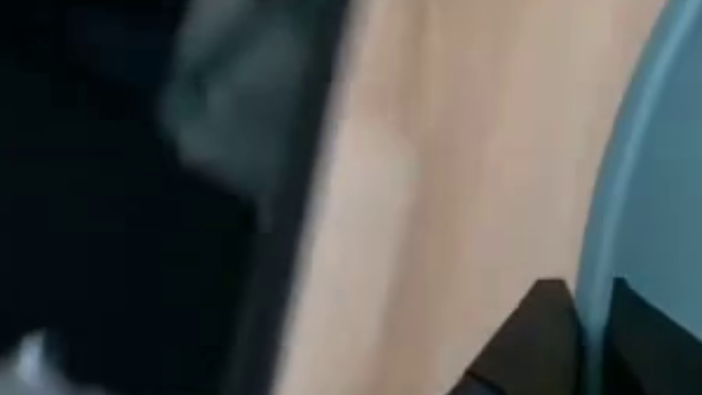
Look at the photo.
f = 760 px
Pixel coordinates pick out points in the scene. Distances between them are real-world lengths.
Q: What distance is there between pixel (x=510, y=224) and pixel (x=498, y=55)?
A: Around 6.3 cm.
Q: Pixel (x=386, y=323) is how far from the camera?
A: Around 26.6 cm.
Q: How far from pixel (x=552, y=233) is pixel (x=618, y=10)?
A: Around 8.3 cm.
Q: So how far away from us is pixel (x=571, y=217) in this picture?
A: Around 24.5 cm.
Q: Is pixel (x=552, y=233) located more distant from the camera compared to pixel (x=308, y=184)? (Y/N)
A: N.
Q: At what distance from the camera does pixel (x=510, y=224) appear?
A: Around 25.4 cm.
Q: Can you tell how far pixel (x=498, y=55) is from the camera?
A: Around 26.8 cm.
